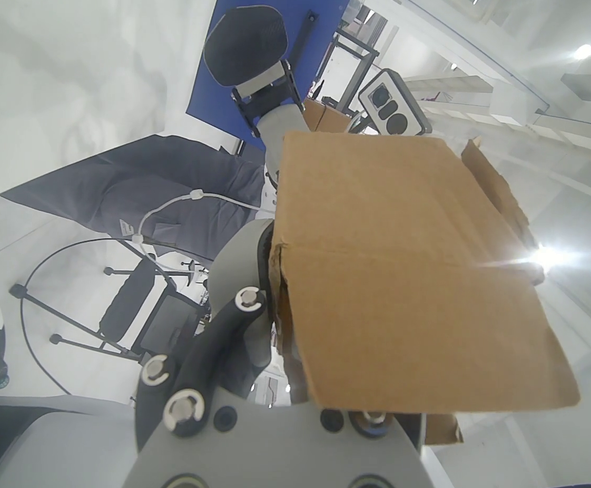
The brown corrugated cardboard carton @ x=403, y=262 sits 8 cm from the camera.
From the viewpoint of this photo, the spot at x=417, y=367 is 6 cm away.
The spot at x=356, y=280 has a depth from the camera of 8 cm.
